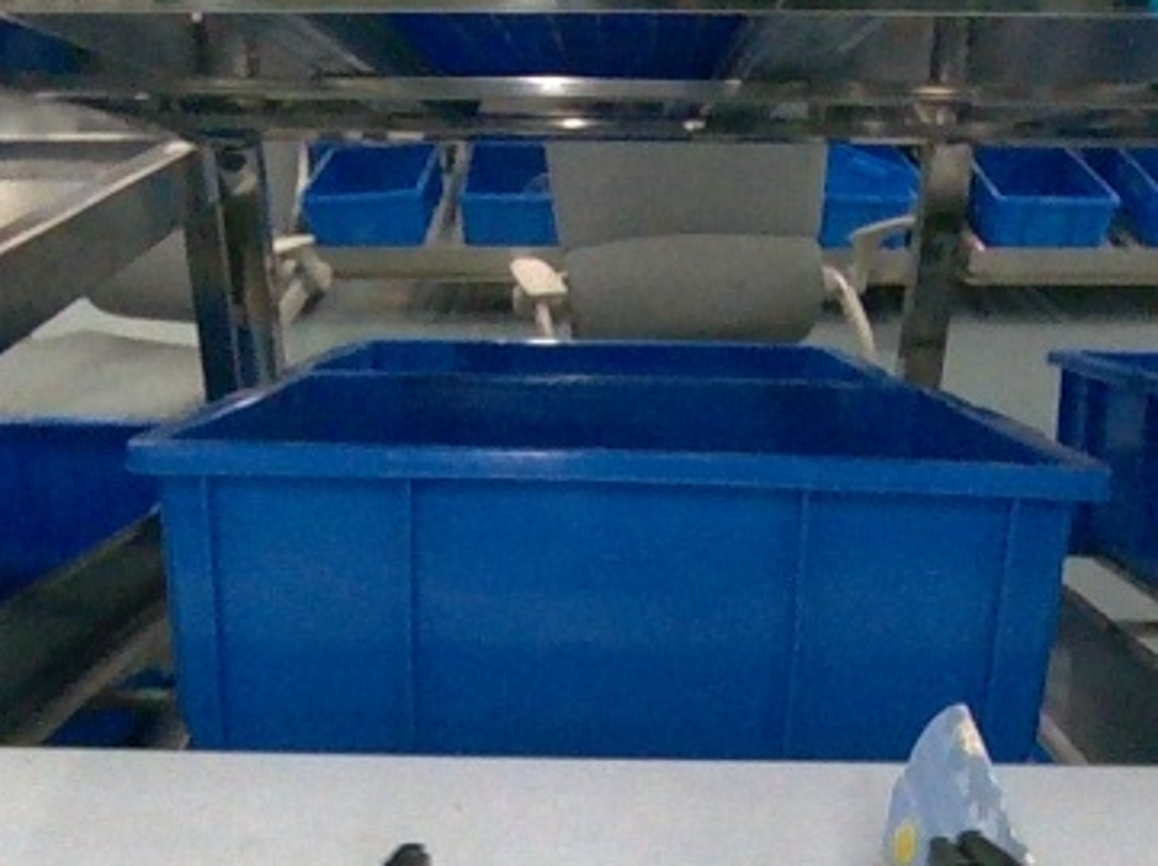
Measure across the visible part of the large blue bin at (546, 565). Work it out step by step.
Real size: about 43.5 cm
Endpoints: (170, 561), (1058, 572)
Size in pixels = sqrt((1058 - 170)^2 + (572 - 561)^2) = 888 px
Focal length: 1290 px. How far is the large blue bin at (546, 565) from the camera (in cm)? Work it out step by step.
Distance from the camera = focal length * real size / size in pixels = 1290 * 43.5 / 888 = 63.2 cm
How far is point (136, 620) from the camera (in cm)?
93.5
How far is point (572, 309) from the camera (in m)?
1.939
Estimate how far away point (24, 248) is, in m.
0.834
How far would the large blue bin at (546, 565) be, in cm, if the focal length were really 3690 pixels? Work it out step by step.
Distance from the camera = focal length * real size / size in pixels = 3690 * 43.5 / 888 = 180.8 cm
